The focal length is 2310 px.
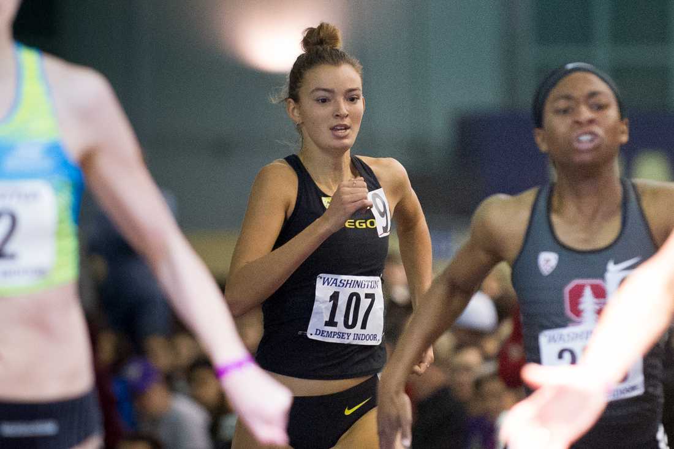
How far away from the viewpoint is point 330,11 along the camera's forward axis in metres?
28.5

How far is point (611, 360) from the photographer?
6059 mm

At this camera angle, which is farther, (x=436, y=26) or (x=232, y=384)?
(x=436, y=26)

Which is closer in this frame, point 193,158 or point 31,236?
point 31,236

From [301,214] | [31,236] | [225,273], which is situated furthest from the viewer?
[225,273]

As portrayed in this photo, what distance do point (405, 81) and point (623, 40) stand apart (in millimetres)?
3318

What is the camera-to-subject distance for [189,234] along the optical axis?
86.3ft

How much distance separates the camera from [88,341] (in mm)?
5312

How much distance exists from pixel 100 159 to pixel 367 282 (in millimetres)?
3276

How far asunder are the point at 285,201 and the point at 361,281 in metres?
0.40

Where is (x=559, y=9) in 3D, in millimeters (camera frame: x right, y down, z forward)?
(2887, -2795, 30047)

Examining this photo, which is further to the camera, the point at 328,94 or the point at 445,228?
the point at 445,228

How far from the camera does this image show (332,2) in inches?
1105

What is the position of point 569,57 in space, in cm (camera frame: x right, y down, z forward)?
(304, -219, 3023)

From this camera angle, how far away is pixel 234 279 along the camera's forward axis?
810 centimetres

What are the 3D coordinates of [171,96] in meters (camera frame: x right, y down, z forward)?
(-2.03, -1.57, 28.33)

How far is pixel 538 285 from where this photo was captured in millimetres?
6953

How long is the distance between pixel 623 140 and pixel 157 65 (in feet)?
69.8

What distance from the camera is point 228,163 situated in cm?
2864

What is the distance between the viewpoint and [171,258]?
519 centimetres

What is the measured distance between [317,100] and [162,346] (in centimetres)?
947

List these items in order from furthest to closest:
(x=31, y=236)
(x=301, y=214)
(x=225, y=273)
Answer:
(x=225, y=273), (x=301, y=214), (x=31, y=236)

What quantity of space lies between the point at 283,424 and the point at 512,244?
2.10 meters
